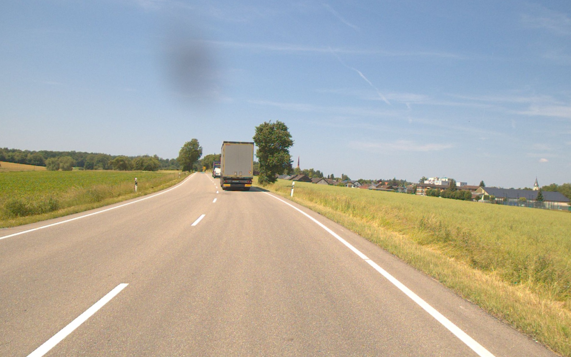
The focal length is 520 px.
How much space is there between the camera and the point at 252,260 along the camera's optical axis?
9.29m

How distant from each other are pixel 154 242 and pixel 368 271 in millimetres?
5233

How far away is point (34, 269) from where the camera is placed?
8.31 m

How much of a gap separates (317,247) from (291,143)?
68751 millimetres

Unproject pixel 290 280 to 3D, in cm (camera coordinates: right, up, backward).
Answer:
(7, -141, -764)

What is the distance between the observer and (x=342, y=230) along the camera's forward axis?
47.5 feet

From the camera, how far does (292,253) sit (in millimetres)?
10146

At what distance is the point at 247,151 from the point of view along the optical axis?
141 ft

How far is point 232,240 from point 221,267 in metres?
3.46

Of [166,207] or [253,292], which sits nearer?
[253,292]

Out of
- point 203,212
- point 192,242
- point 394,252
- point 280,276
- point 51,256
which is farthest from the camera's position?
point 203,212

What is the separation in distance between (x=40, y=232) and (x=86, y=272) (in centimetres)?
586

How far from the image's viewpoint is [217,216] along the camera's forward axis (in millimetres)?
18670

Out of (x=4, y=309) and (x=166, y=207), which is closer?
(x=4, y=309)

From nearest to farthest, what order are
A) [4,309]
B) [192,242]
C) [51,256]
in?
[4,309] → [51,256] → [192,242]

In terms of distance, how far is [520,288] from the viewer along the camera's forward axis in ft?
27.1

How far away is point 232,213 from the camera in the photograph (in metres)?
19.6

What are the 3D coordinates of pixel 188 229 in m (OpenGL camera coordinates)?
(-2.66, -1.33, -14.21)

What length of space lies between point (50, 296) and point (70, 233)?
699 centimetres

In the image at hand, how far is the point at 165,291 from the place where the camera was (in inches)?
270

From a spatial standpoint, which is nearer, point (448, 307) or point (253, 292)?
point (448, 307)

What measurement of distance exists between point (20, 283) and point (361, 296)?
4.63m

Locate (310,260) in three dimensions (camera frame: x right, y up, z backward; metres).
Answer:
(0.45, -1.41, -9.51)
